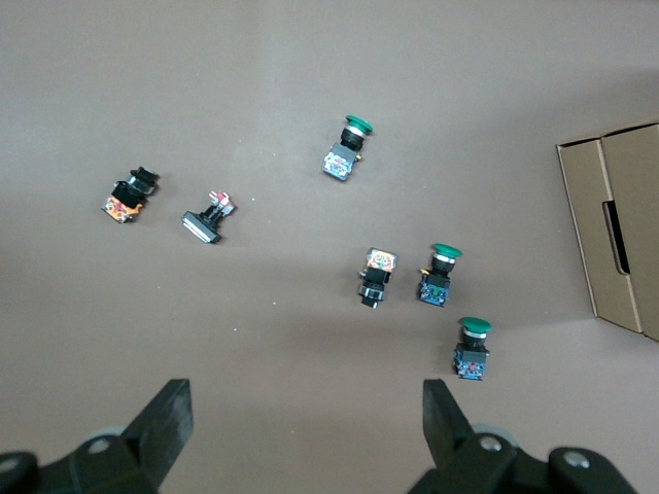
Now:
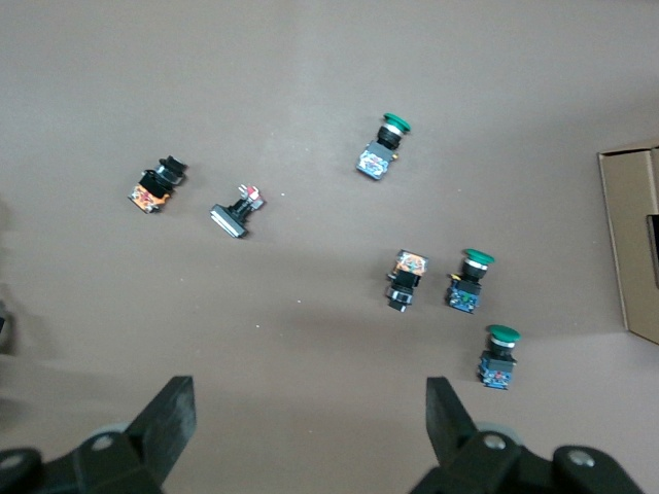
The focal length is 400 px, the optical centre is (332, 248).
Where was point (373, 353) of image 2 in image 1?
[349, 351]
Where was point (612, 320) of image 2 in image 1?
[581, 307]
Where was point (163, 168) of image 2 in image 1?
[134, 178]
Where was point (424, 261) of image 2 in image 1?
[393, 258]
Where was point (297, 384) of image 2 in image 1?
[276, 385]
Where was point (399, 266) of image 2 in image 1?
[368, 263]
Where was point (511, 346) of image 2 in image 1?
[483, 337]
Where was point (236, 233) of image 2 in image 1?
[208, 238]
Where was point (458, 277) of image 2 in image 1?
[427, 271]
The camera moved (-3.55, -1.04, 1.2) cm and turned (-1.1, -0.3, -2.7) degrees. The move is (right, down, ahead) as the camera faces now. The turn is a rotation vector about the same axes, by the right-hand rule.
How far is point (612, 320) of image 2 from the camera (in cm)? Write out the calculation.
Same point in image 1: (581, 307)
Lens distortion: small
Corrected for the turn = (581, 307) rotated by (1.1, 0.3, 2.7) degrees = (580, 311)
Parallax in x = 580 - 612 = -32 px
Pixels from centre = 580 - 332 = 248 px
Depth = (focal length * move right - pixels from centre * move ahead) / parallax = (400 * (-3.55) - 248 * 1.2) / (-32) = (-1420 - 297.6) / (-32) = -1717.6 / (-32) = 53.7 cm
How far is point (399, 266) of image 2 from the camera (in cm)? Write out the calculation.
Same point in image 1: (368, 263)
Lens distortion: small
Corrected for the turn = (368, 263) rotated by (1.1, 0.3, 2.7) degrees = (370, 257)
Parallax in x = 370 - 399 = -29 px
Pixels from centre = 370 - 332 = 38 px
Depth = (focal length * move right - pixels from centre * move ahead) / parallax = (400 * (-3.55) - 38 * 1.2) / (-29) = (-1420 - 45.6) / (-29) = -1465.6 / (-29) = 50.5 cm
